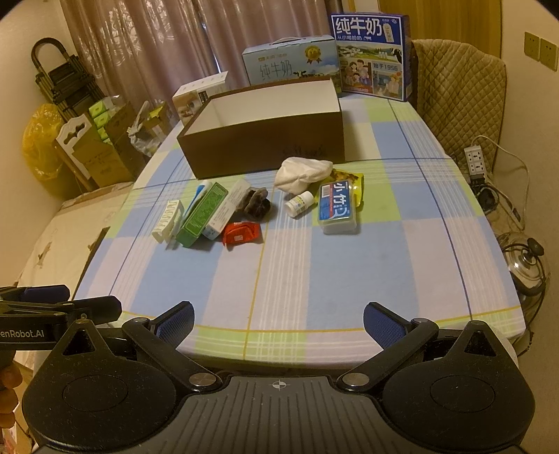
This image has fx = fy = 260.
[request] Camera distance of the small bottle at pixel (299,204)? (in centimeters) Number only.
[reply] 42.9
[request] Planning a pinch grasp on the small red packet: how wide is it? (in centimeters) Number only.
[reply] 3.4
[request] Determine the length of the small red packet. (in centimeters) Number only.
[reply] 6.1
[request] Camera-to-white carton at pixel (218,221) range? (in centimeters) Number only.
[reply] 42.3
